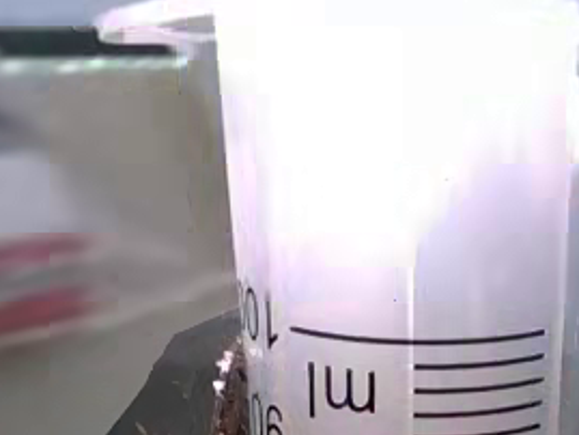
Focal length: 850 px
What's the camera depth reading for the syringe at (x=412, y=399)? Report lengths in centimetres. A rough figure will do. Just the number.
7
Of the two, the surface at (x=13, y=261) and the surface at (x=295, y=212), which is closest to the camera?
surface at (x=295, y=212)
What depth would a depth sensor at the camera report for the surface at (x=461, y=192)? Report lengths in centimetres. A rough figure will do. Just the number.
7
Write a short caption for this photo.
Close-up of a marked plastic tube
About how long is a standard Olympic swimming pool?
50 metres
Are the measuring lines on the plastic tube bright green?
No, they're black.
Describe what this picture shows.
A translucent white plastic tube with upside-down volume markings fills the right side, with a blurry grey and red shape on the left and a dark patch near the bottom.
What's farther from the viewpoint: the surface at (x=336, y=166) or the surface at (x=22, y=207)?
surface at (x=22, y=207)
